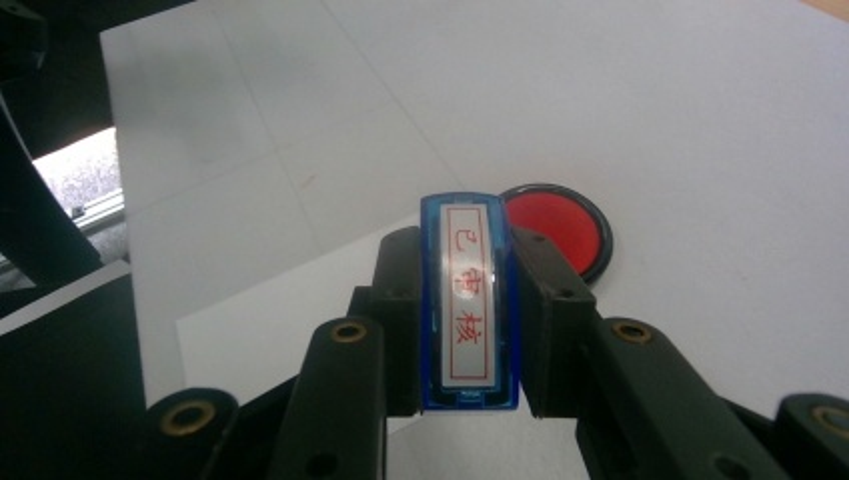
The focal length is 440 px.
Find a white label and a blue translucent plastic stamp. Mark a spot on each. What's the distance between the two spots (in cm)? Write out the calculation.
White label: at (463, 223), depth ≈ 9.7 cm
Blue translucent plastic stamp: at (469, 329), depth ≈ 8.8 cm
Gap across the image ≈ 2.2 cm
Depth gap = 9.7 - 8.8 = 0.9 cm
Straight-line distance = sqrt(gap across the image^2 + depth gap^2) = sqrt(2.2^2 + 0.9^2) = 2.4 cm
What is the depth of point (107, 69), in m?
0.382
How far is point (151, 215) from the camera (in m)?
0.283
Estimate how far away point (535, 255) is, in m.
0.091
